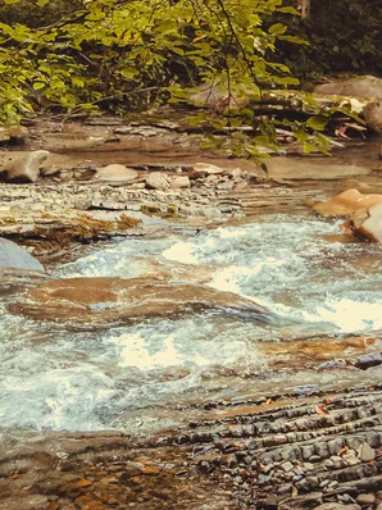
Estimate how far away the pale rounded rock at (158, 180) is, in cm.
1010.9
